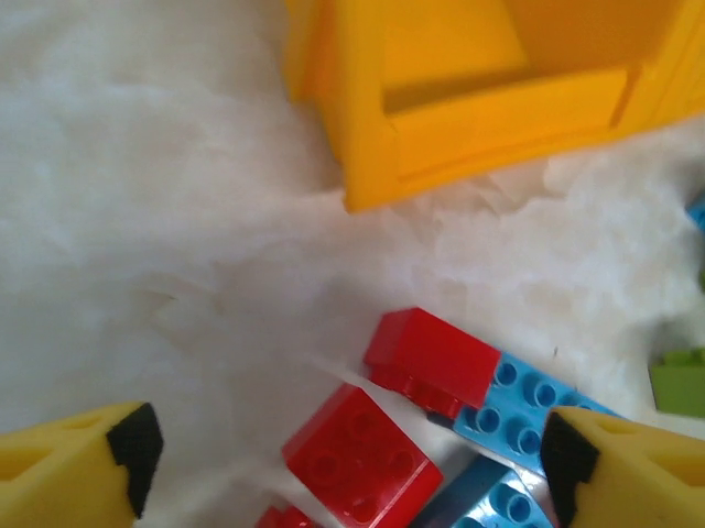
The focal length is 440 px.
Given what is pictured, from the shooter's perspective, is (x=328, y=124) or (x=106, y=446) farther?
(x=328, y=124)

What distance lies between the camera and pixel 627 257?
0.618 feet

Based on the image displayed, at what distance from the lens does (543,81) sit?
0.453 ft

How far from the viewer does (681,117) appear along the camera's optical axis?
166mm

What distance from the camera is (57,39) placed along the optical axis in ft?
0.49

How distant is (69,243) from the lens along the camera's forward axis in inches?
5.45

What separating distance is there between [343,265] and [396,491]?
2.98 inches

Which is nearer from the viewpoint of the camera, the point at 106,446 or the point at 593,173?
the point at 106,446

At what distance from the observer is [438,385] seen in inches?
5.02

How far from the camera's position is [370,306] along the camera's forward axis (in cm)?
15.8

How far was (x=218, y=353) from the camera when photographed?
14.3 cm

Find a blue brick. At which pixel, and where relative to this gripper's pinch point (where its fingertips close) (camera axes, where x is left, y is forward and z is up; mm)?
(529, 403), offset (-61, 51, -11)

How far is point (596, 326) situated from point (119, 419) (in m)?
0.18

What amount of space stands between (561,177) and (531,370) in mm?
90

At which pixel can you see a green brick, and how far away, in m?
(680,380), 0.168 m

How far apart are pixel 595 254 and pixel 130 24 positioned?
0.672 feet

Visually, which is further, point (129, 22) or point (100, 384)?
point (129, 22)

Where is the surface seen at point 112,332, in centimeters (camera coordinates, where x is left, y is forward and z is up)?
(7.4, 13.7, -2.1)

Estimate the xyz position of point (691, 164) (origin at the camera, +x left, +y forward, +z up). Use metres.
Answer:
(-0.167, 0.207, 0.050)
